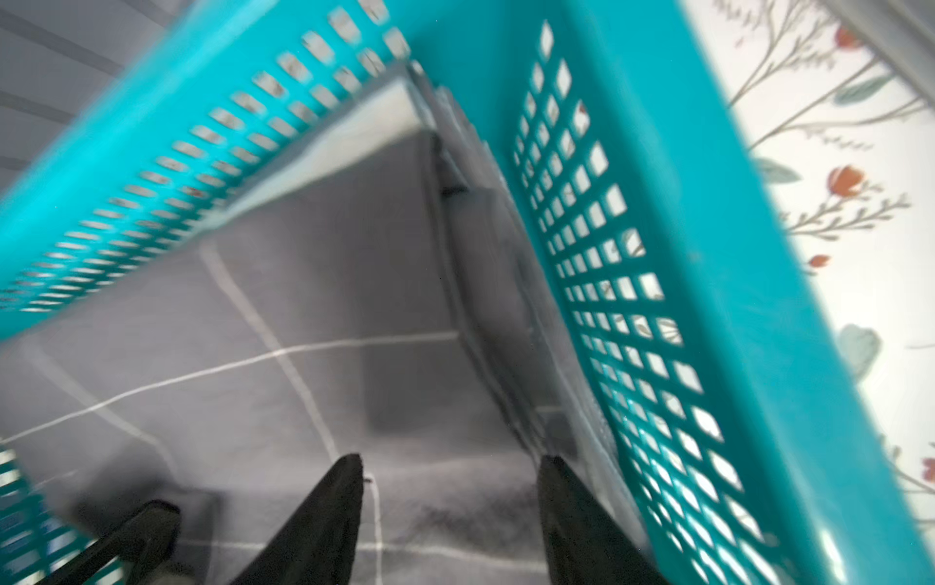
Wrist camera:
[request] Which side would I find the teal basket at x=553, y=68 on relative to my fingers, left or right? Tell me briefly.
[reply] Right, no doubt.
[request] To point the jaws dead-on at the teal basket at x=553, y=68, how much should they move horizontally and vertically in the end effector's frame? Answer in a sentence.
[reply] Go 0.023 m right and 0.097 m up.
